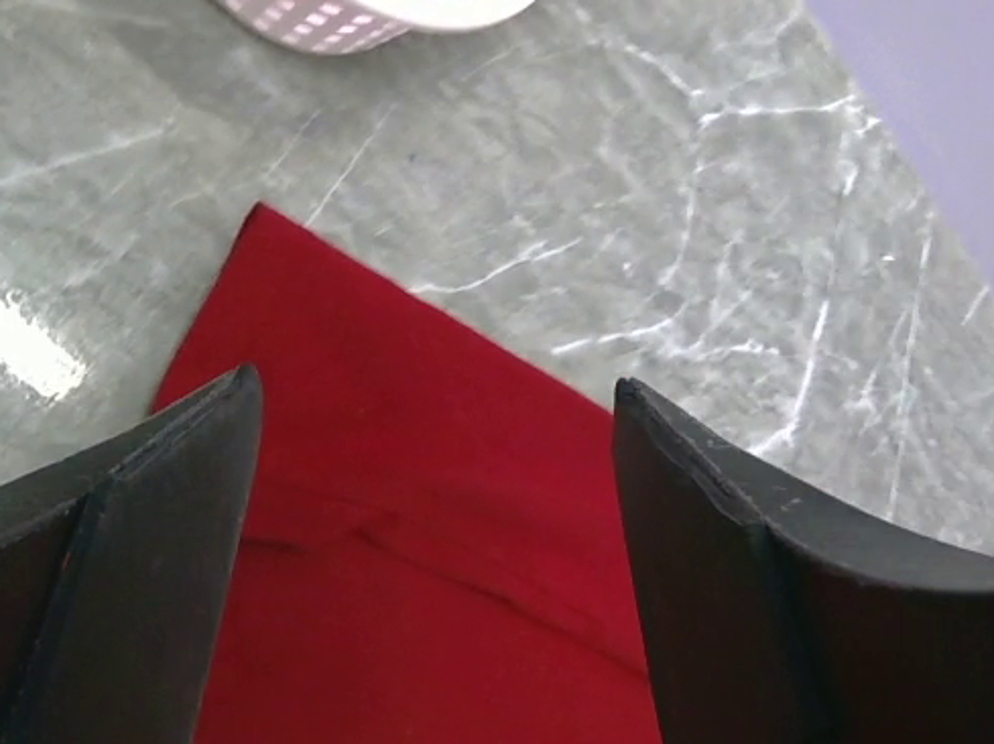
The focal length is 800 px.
> From the fingertips, how far forward (along the gripper axis) is the red cloth at x=431, y=612? Answer in a sentence.
Along where the gripper points, the separation between its tips and the red cloth at x=431, y=612 is 1.7cm.
> Give the horizontal offset in the image from the fingertips to the red cloth at x=431, y=612. Answer in a sentence.
The side offset from the fingertips to the red cloth at x=431, y=612 works out to 0.7cm to the left.
